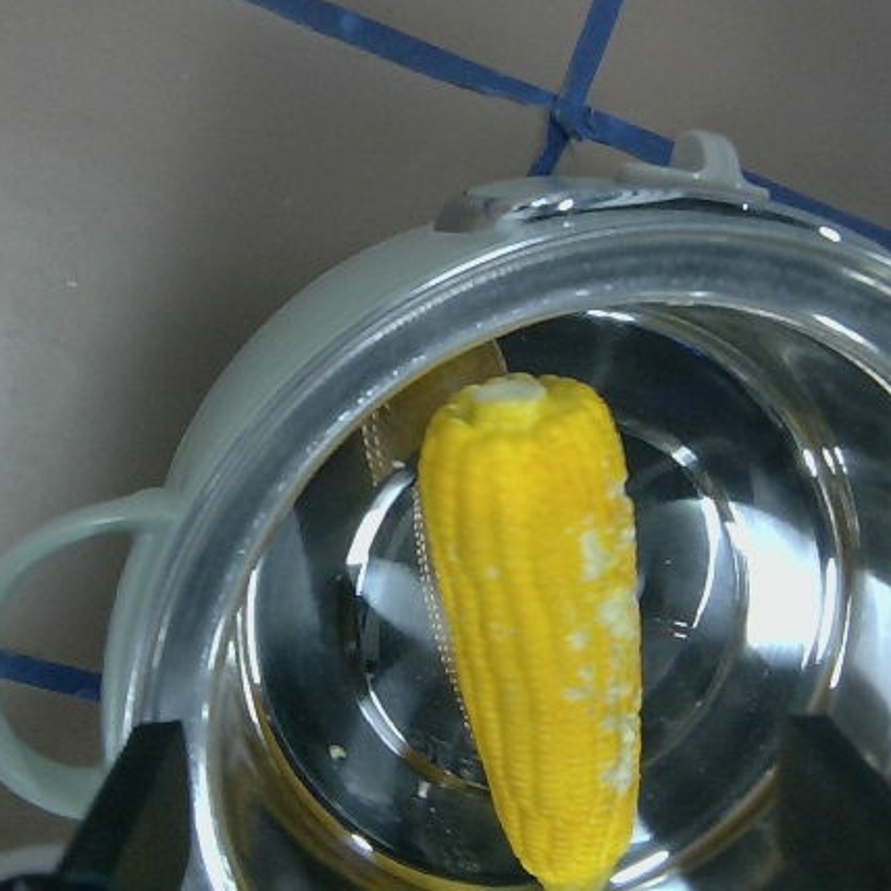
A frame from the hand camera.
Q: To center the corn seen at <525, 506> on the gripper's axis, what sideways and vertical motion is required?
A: right: 0.7 inches and up: 0.8 inches
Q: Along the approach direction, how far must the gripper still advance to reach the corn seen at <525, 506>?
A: 3.2 inches
